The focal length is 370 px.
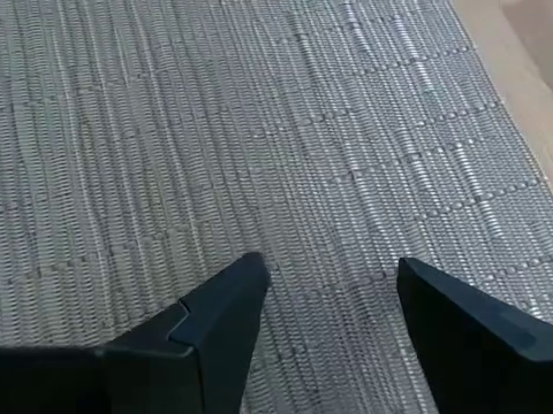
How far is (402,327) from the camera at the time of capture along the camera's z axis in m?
0.11

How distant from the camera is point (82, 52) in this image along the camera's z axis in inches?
5.01

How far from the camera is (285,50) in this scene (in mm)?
130

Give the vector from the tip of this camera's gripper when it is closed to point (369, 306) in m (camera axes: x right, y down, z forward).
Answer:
(0.010, 0.010, -0.001)

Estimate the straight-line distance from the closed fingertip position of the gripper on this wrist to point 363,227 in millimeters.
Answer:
17

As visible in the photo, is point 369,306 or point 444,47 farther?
point 444,47

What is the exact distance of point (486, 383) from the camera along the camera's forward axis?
0.06m

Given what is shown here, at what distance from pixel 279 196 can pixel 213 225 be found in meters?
0.02

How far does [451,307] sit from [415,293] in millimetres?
17

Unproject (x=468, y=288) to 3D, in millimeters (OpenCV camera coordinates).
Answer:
(43, 18, 80)

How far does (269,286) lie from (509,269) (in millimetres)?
74

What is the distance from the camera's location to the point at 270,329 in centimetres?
10.5

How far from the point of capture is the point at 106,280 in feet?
0.35

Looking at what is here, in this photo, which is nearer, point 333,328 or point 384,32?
point 333,328

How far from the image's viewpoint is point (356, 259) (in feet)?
0.36

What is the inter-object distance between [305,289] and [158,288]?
42mm

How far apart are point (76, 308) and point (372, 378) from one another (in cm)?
8.5

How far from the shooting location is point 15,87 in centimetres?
12.3

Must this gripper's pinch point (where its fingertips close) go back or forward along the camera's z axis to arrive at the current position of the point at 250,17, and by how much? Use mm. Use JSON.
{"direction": "forward", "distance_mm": 24}

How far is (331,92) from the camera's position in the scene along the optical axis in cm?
12.6

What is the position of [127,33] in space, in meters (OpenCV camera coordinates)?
(-0.050, -0.059, 0.129)

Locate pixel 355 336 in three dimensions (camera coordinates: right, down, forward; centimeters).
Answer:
(2.3, 3.7, 10.5)

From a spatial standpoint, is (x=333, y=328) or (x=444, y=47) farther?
(x=444, y=47)

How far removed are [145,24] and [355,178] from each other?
89 mm

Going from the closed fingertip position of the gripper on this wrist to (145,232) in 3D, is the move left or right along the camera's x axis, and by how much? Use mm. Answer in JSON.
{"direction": "left", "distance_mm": 55}
